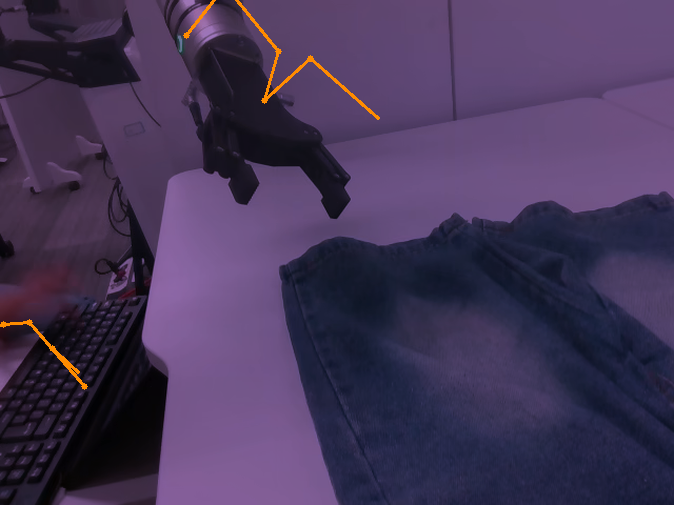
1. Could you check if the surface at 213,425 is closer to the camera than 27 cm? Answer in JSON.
{"answer": false}
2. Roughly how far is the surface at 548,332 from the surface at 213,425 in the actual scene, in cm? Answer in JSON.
{"answer_cm": 22}
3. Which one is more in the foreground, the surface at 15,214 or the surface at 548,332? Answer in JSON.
{"answer": "surface at 548,332"}
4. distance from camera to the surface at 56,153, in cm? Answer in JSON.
{"answer_cm": 293}
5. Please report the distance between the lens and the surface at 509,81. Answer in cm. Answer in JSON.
{"answer_cm": 86}
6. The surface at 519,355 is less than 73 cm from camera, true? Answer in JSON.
{"answer": true}
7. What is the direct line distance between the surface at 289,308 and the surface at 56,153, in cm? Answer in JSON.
{"answer_cm": 278}
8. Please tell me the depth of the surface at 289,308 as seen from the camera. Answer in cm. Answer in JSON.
{"answer_cm": 50}
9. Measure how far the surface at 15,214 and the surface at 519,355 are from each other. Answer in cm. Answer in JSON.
{"answer_cm": 282}
